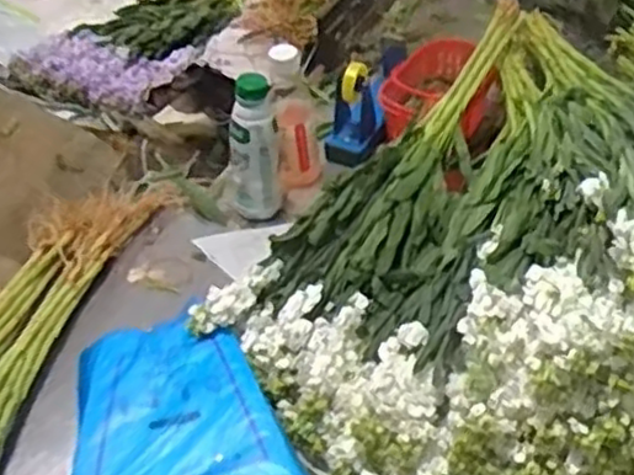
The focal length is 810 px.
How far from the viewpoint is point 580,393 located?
73.5cm

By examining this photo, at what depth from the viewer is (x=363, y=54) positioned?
4.710 ft

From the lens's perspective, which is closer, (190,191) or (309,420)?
(309,420)

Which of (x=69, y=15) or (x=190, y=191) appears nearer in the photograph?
(x=190, y=191)

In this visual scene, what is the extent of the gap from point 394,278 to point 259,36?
0.70 metres

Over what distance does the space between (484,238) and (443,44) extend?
546 mm

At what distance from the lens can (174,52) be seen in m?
1.73

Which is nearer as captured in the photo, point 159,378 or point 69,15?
point 159,378

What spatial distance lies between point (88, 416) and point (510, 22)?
790 mm

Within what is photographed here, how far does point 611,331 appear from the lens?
696 mm

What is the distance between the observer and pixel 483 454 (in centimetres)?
75.6

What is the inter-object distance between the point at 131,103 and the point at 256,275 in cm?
92.7

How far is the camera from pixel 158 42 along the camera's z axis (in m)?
1.91

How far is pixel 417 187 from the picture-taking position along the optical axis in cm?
100.0

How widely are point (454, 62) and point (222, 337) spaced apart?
66.8 cm

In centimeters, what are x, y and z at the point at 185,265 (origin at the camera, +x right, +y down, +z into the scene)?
(-17.0, 3.8, 108.4)

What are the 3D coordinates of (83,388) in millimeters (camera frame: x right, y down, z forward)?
(-247, 162, 887)

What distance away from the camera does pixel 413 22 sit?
61.35 inches

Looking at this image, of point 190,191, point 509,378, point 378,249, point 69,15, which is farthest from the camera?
point 69,15

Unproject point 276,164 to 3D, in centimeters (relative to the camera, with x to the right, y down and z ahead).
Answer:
(-5.2, -9.7, 110.7)

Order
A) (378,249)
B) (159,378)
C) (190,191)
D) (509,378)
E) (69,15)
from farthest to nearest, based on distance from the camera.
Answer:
(69,15) → (190,191) → (378,249) → (159,378) → (509,378)

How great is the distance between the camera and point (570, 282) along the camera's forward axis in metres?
0.75

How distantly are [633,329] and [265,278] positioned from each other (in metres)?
0.42
